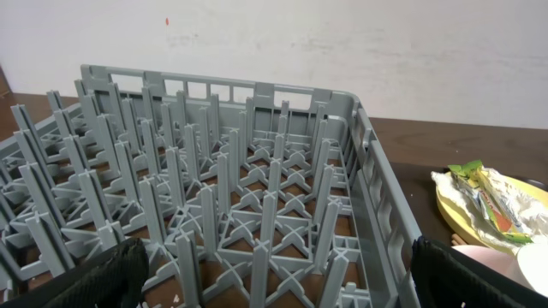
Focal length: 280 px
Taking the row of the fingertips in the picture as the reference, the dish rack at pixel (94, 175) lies above it.
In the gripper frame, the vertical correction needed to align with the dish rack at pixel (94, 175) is 5.4 cm down.
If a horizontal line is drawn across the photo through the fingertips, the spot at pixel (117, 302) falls below it.
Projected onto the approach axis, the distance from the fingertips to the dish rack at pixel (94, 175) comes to 14.3 cm.
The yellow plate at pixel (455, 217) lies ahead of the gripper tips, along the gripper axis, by 19.4 cm.
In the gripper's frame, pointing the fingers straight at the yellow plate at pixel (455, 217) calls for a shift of 21.6 cm to the right and 14.2 cm down.
